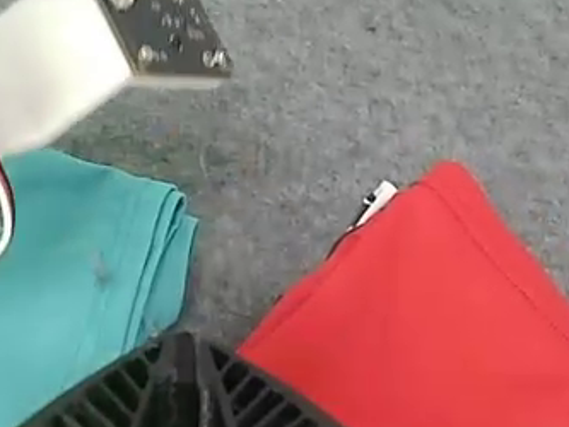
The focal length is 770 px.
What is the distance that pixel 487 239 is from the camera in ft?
1.21

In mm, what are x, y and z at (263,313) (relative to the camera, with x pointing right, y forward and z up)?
(-10, 376, -49)

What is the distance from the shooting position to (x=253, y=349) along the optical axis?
31.8 centimetres

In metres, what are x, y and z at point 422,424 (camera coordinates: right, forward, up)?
(0.057, 0.322, -0.088)

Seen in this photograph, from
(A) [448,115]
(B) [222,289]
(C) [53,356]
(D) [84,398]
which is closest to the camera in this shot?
(D) [84,398]

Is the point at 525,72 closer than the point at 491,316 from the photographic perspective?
No

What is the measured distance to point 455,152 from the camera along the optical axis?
47.9cm

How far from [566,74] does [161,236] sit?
1.165 feet

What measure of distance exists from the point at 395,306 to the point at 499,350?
0.169 feet

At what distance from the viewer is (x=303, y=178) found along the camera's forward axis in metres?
0.42

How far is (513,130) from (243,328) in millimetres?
246

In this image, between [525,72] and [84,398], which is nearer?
[84,398]

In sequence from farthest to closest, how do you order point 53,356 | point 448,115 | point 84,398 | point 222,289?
point 448,115 → point 222,289 → point 53,356 → point 84,398

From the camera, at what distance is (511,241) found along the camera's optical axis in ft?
1.22

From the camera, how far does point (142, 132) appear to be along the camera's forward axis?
38.9 centimetres

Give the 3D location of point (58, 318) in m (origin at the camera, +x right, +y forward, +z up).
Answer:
(-0.095, 0.320, -0.044)

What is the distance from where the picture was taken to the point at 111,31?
195mm

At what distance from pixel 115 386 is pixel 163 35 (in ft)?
0.37

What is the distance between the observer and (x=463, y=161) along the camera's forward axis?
1.569ft

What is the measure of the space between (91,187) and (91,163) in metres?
0.03

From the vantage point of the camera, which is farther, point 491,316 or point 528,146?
point 528,146

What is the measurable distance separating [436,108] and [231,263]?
0.613 ft

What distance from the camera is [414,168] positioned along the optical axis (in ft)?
1.51
